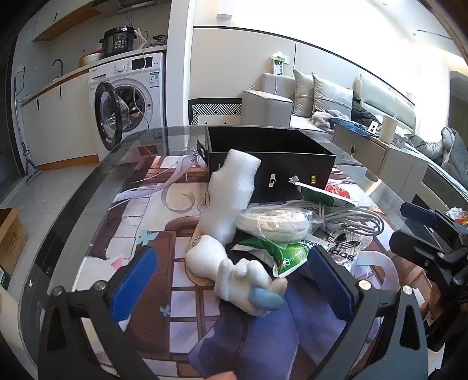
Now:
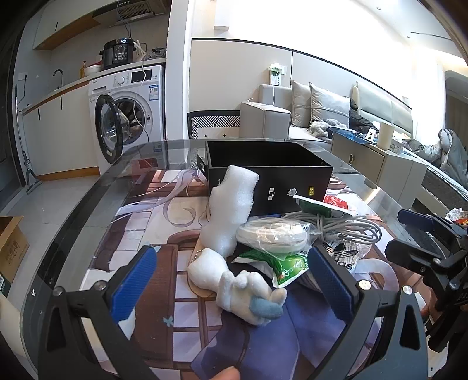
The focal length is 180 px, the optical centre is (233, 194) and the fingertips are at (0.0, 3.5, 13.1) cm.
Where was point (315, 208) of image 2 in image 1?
[317, 196]
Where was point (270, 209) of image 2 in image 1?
[271, 196]
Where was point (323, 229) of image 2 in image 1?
[324, 218]
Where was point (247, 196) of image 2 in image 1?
[248, 181]
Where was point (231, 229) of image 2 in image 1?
[231, 215]
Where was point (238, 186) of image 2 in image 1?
[239, 171]
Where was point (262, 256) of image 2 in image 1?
[262, 244]
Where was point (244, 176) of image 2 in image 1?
[245, 161]
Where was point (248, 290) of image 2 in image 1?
[247, 279]
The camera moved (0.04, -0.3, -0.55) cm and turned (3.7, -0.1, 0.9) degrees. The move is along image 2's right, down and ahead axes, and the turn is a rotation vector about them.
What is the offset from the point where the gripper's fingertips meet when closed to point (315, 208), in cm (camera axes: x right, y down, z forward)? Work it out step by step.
Match in image 1: (317, 196)
Lens distortion: small
Without the rotation = (317, 196) rotated by (-3.7, 0.1, -0.9) degrees = (318, 206)
Parallax in x = 318 - 315 = 3 px, too small to triangulate
Estimated depth ≈ 18.5 cm
Right of the camera ≈ 9.1 cm
Down from the camera ≈ 1.5 cm
Offset = (right, down, depth) - fingertips = (9.1, 1.5, 18.5) - (0.0, 3.5, 13.1) = (9.1, -2.0, 5.4) cm
Is that point where the fingertips would close? no
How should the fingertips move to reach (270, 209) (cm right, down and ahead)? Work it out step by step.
Match in image 1: (271, 196)
Lens distortion: small
Without the rotation = (271, 196) rotated by (-3.7, 0.1, -0.9) degrees = (272, 207)
Parallax in x = 272 - 270 = 2 px, too small to triangulate
Estimated depth ≈ 24.3 cm
Right of the camera = (x - centre x) · depth / focal length = (270 - 233) · 24.3 / 180 = 5.0 cm
Down from the camera = (y - centre y) · depth / focal length = (209 - 194) · 24.3 / 180 = 2.0 cm
Offset = (right, down, depth) - fingertips = (5.0, 2.0, 24.3) - (0.0, 3.5, 13.1) = (5.0, -1.5, 11.2) cm
Is that point where the fingertips would close? no
